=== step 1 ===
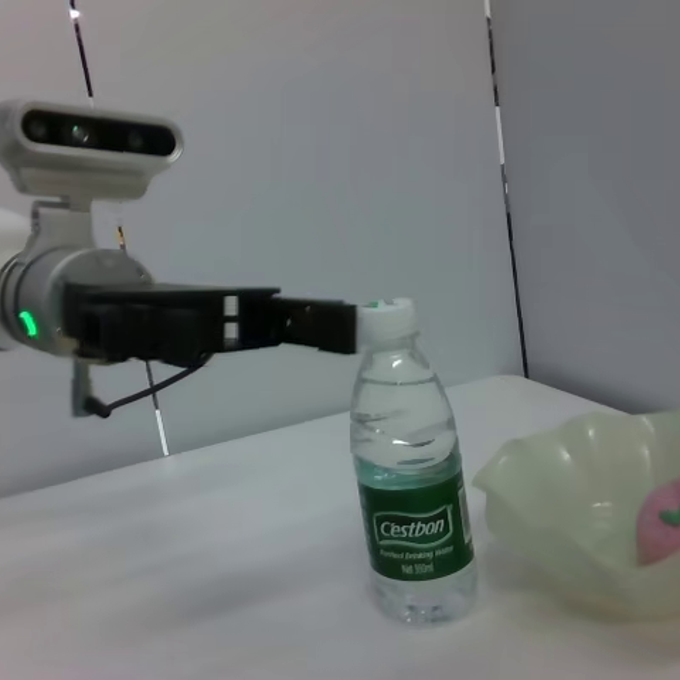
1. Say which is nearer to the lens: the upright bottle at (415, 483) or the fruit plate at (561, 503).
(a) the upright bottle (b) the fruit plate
(a) the upright bottle
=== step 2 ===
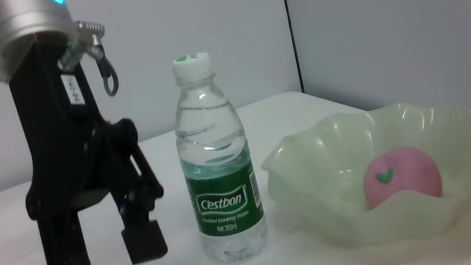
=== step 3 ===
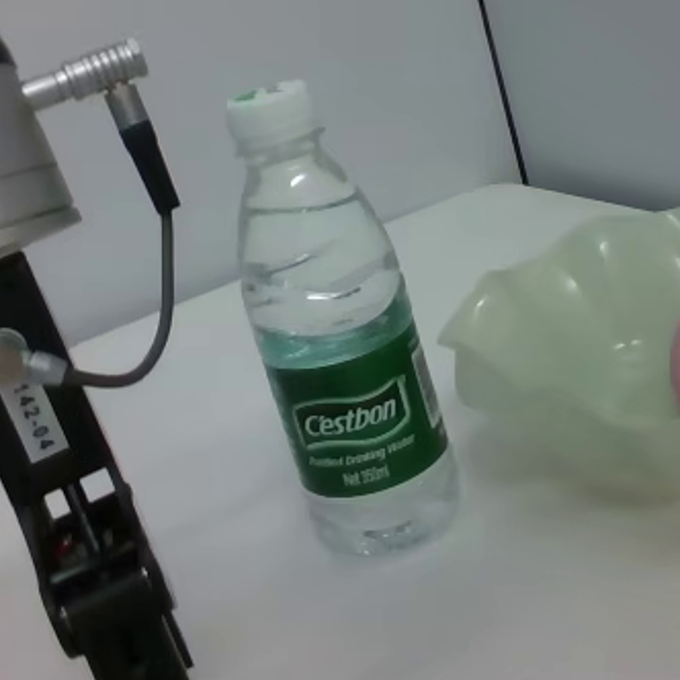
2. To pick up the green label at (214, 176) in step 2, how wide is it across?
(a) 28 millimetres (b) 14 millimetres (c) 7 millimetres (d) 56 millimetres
(d) 56 millimetres
